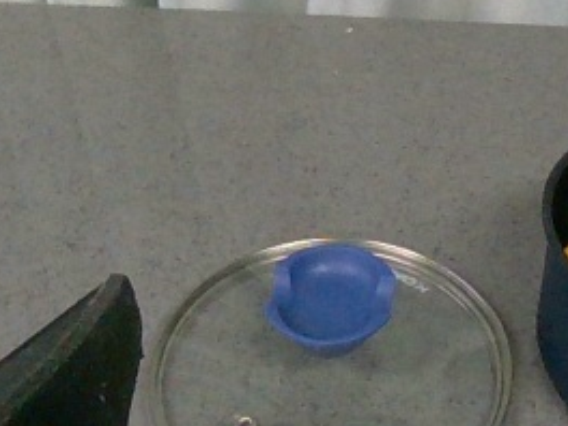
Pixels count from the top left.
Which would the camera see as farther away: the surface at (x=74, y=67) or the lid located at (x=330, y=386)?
The surface at (x=74, y=67).
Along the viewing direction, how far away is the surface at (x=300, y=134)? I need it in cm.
About 58.3 cm.
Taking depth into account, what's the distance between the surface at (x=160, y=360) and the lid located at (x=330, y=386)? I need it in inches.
About 3.2 in.
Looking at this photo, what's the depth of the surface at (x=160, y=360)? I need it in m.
About 0.423 m.
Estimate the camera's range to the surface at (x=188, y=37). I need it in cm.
About 71.5 cm.
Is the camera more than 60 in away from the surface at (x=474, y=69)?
No.
